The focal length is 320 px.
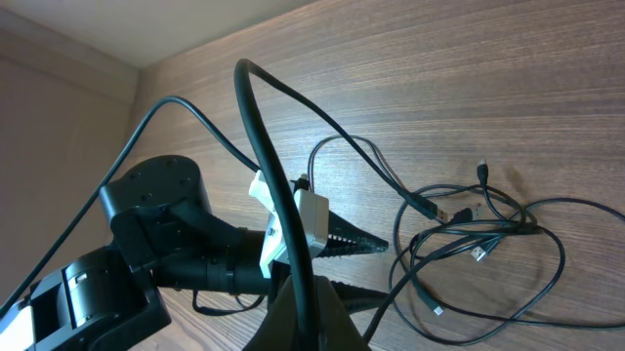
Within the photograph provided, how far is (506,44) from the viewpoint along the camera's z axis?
34.9 cm

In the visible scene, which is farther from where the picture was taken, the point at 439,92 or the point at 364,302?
the point at 439,92

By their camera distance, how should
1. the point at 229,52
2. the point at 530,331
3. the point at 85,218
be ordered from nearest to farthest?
the point at 530,331
the point at 229,52
the point at 85,218

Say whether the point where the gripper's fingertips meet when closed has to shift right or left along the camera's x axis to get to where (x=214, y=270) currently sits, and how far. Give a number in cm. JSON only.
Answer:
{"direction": "left", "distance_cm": 7.8}

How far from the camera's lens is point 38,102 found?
2.506 ft

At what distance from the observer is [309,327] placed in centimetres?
6.6

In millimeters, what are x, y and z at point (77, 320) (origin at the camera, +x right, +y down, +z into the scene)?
(-159, 100, 215)

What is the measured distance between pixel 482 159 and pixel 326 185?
206 mm

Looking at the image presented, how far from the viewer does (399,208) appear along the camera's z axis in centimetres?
39.1

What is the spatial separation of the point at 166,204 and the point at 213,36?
627 millimetres

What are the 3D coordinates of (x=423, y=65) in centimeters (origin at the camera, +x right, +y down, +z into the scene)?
(14.6, -14.0, 40.5)

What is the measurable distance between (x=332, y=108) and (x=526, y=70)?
0.246 m

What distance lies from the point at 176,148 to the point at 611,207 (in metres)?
0.751

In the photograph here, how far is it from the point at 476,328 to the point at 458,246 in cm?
8.2

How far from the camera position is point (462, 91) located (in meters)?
0.370

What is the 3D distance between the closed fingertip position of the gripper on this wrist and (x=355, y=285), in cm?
33.6

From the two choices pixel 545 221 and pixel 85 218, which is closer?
pixel 545 221

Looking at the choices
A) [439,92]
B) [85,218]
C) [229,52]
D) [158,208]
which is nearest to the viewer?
[158,208]

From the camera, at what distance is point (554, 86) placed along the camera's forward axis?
315mm

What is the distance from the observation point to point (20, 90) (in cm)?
73.8

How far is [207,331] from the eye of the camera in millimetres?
565

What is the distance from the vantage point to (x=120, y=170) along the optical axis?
923 millimetres

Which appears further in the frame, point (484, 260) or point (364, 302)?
point (484, 260)

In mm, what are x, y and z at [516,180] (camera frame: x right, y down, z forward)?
(211, 6, 321)

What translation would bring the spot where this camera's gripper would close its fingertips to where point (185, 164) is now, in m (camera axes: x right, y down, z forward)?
(-0.094, -0.043, 0.145)

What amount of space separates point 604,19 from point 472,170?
0.600 feet

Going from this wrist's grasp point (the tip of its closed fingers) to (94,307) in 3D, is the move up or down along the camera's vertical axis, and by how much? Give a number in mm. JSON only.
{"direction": "down", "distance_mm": 58}
